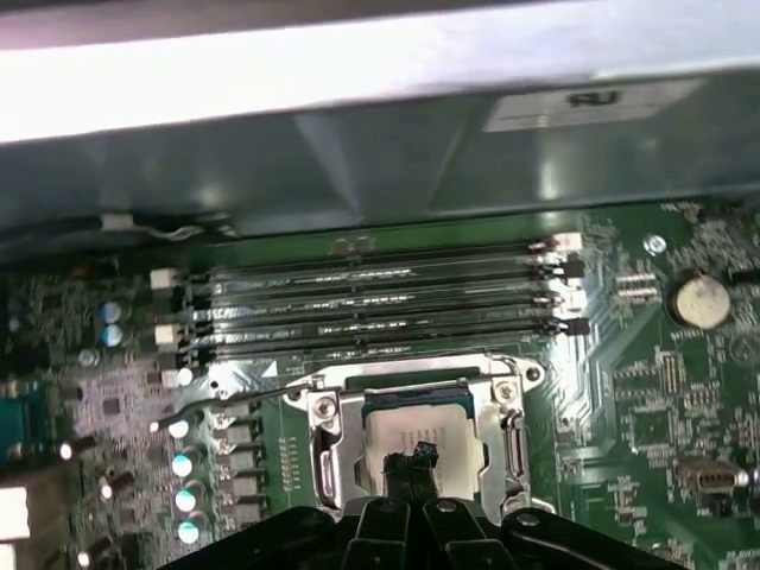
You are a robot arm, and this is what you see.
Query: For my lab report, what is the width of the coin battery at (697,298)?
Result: 2.3 cm
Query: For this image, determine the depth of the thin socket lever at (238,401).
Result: 18.3 cm
